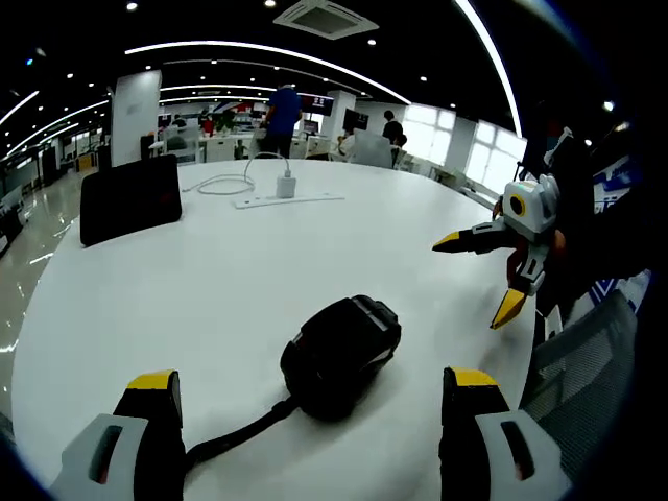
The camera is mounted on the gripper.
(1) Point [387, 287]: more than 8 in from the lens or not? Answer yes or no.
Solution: yes
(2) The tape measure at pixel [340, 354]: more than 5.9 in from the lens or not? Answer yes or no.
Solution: no
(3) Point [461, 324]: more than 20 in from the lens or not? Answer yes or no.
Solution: no
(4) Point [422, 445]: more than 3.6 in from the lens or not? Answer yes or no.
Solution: yes
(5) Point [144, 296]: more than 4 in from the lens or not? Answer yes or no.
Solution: yes
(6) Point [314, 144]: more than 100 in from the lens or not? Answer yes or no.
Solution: yes
